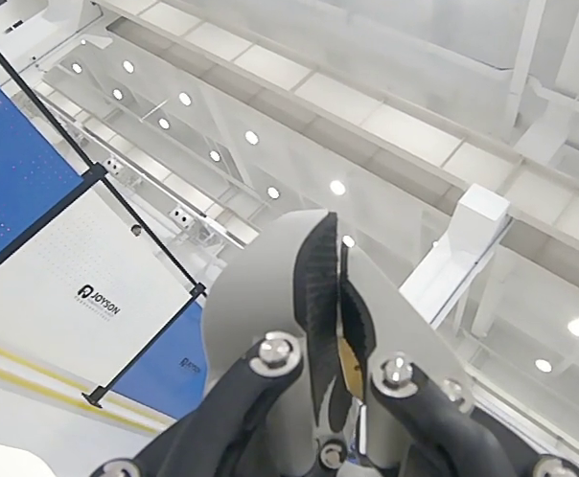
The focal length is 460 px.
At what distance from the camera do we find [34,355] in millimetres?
2943

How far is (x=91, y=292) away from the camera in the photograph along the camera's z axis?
3006 millimetres

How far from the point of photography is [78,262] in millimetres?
2818

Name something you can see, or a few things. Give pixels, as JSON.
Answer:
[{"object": "key", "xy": [351, 365]}]

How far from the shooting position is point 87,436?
2822 millimetres

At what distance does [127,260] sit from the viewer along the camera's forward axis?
3.079 meters

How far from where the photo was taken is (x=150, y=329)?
11.763ft
